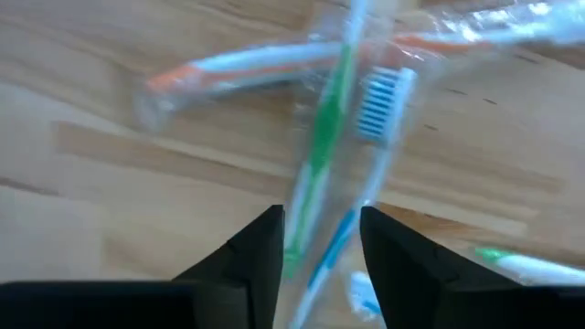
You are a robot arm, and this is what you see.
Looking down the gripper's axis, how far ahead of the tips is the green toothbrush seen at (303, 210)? Approximately 0.040 metres.
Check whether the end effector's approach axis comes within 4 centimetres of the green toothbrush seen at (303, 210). Yes
